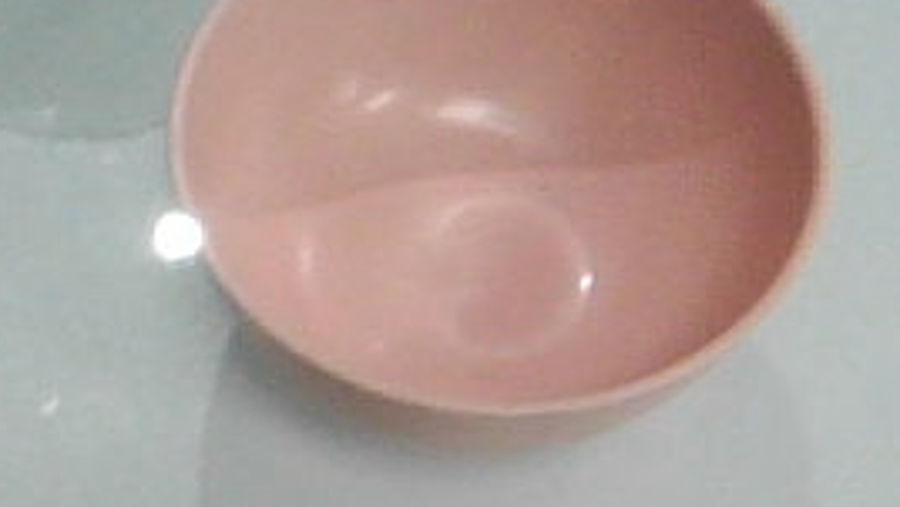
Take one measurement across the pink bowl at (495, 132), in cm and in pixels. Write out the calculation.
Actual span ≈ 13.7 cm
Edge pixels: (172, 149), (821, 149)
Apparent span = 821 - 172 = 649 px
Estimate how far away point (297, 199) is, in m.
0.380
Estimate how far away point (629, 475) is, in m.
0.372
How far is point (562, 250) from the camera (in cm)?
38.6
